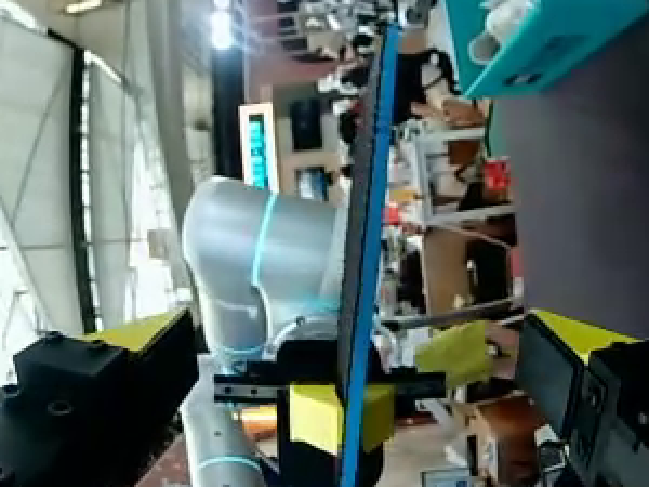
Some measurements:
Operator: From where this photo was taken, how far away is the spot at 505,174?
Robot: 242.6 centimetres.
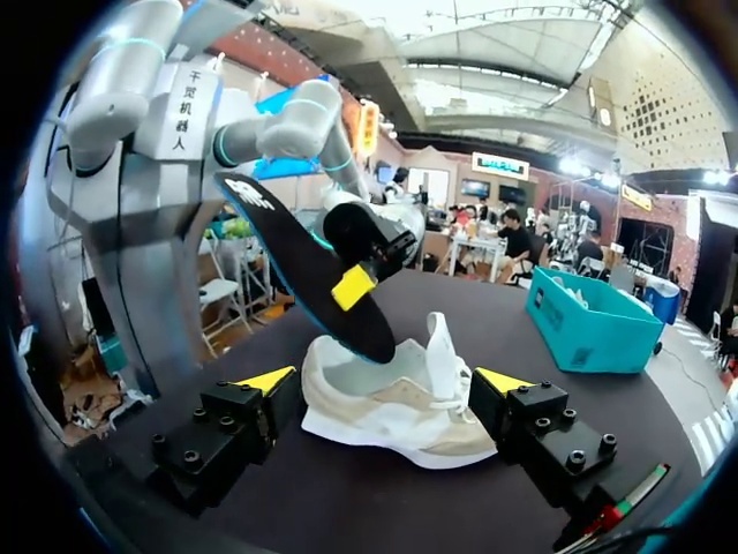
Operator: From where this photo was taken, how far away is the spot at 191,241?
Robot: 52.3 centimetres.
